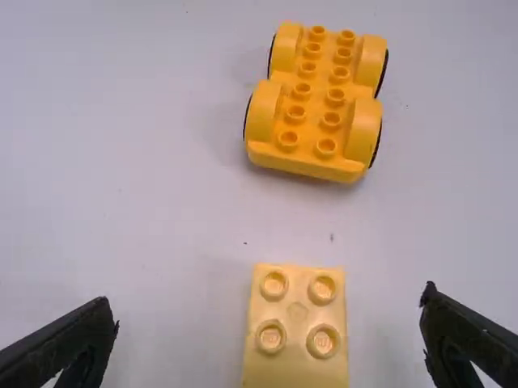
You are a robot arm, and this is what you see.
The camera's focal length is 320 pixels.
Query: In the gripper frame, how far must I translate up or down so I'm aligned with the small rectangular yellow plastic block at <295, 347>?
Result: Down 0.4 inches.
Query: My fingers vs the small rectangular yellow plastic block at <295, 347>: how far apart, left to right?
Result: Right 0.3 inches.
